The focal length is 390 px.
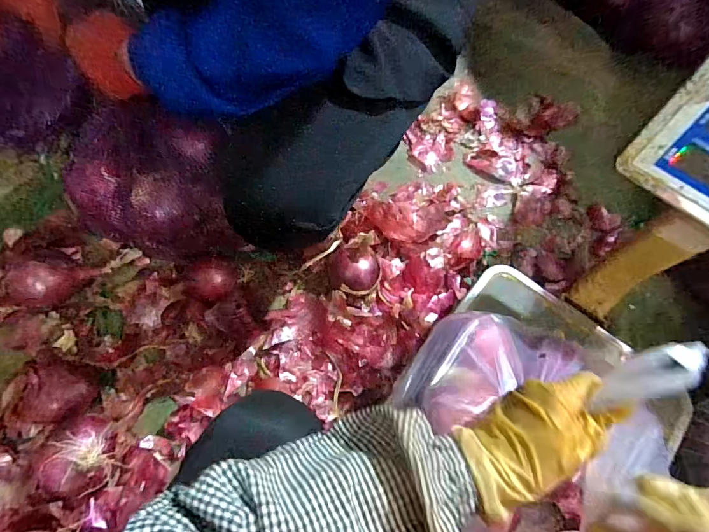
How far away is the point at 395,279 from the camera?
63.5cm

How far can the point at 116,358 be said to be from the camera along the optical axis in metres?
0.589

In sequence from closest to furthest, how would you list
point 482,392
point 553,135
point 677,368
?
point 677,368 → point 482,392 → point 553,135

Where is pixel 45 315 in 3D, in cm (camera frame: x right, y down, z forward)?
(-49.2, 7.9, 61.7)

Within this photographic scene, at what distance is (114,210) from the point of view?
1.645 ft

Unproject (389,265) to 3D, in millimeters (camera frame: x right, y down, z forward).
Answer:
(59, -2, 645)

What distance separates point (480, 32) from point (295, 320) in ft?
2.383

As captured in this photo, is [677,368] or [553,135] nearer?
[677,368]

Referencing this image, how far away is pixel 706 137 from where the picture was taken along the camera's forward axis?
1.095ft

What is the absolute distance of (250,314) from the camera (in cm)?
61.4

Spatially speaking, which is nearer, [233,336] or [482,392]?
[482,392]

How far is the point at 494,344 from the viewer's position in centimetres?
39.0

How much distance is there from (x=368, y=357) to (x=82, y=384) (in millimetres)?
403

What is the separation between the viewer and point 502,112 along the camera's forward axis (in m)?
0.780

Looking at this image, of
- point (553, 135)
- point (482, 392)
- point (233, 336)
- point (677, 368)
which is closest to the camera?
point (677, 368)

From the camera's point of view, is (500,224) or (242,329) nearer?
(242,329)

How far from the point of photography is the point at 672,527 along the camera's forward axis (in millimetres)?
168

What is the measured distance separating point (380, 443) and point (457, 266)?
0.410m

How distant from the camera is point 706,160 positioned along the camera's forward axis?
1.129ft

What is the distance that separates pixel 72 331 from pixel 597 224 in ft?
2.952

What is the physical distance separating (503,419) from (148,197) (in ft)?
1.464

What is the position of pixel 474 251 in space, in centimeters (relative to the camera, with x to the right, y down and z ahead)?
(20.4, -2.5, 66.0)

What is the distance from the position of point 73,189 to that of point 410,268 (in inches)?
19.31
